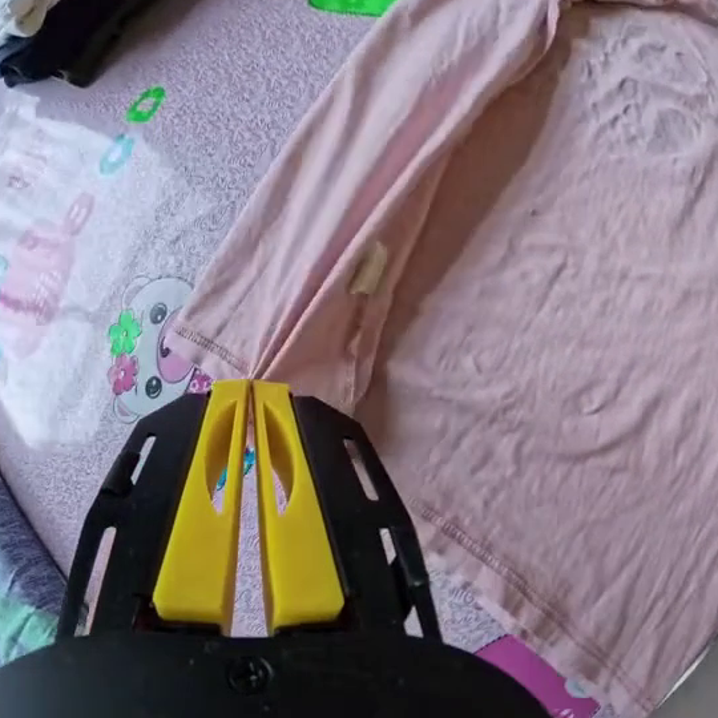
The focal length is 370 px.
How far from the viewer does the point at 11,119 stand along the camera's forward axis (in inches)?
11.26

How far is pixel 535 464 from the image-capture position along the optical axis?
16.8 centimetres

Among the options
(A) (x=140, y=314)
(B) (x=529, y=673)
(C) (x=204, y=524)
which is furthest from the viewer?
(A) (x=140, y=314)

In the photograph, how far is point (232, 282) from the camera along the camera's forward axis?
20.3 cm

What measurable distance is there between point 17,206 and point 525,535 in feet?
1.662

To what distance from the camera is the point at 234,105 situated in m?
0.220

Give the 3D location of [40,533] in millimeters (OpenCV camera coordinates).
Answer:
(-269, 153, 217)

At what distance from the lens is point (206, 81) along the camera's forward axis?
22.8cm

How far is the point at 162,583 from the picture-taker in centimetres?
5.3

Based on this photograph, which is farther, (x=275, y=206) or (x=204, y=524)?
(x=275, y=206)

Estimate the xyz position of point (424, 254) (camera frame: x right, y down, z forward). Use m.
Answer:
(0.035, -0.053, 0.187)

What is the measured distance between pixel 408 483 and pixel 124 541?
14.2 cm

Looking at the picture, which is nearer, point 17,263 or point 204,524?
point 204,524

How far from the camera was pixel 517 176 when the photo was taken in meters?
0.183

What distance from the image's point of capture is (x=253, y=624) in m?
0.182

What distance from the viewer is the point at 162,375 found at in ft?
0.687

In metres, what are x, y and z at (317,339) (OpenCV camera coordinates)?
(-0.020, -0.010, 0.182)

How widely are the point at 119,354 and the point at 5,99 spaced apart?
0.527 metres

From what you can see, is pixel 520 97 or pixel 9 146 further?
pixel 9 146

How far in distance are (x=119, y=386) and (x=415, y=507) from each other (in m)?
0.203

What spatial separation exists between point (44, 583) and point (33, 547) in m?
0.037

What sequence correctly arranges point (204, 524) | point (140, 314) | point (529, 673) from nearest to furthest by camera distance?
point (204, 524)
point (529, 673)
point (140, 314)

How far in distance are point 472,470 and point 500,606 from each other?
0.248ft
